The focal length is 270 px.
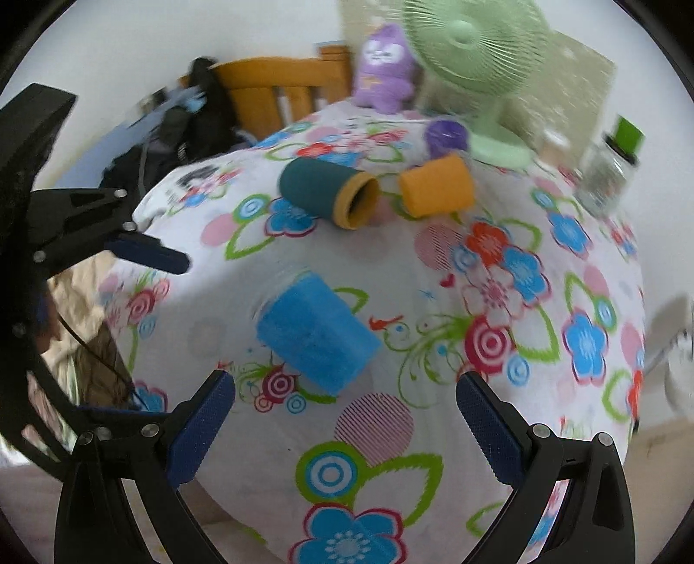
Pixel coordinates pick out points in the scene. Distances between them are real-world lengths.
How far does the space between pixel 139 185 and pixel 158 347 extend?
892 mm

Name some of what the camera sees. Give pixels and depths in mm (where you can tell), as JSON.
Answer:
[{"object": "green fan", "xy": [477, 57]}, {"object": "purple cup", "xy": [447, 137], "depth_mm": 297}, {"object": "purple plush", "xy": [384, 65]}, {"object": "green-lidded jar", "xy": [610, 169]}, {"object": "wooden chair", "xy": [278, 91], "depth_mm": 667}, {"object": "teal cup", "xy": [330, 191], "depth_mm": 255}]

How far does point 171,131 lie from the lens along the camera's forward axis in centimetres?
71.5

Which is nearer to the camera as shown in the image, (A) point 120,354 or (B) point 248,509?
(B) point 248,509

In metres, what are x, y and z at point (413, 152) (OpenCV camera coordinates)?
(0.108, -0.229, 0.372)

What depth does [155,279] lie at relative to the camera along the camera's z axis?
0.934 ft

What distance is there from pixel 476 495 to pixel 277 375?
198 mm

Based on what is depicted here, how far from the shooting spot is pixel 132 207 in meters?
0.703

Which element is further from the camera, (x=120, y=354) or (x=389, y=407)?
(x=120, y=354)

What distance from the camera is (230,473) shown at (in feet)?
0.568

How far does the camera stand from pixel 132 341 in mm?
241

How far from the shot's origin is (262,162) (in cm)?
39.1

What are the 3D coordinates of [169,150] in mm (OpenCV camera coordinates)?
(-668, -556, 741)

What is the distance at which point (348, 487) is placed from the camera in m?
0.166

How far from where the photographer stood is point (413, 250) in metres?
0.271

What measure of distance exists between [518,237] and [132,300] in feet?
1.634

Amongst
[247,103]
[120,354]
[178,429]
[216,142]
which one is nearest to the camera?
[178,429]

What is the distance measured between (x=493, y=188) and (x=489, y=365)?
26.3 cm
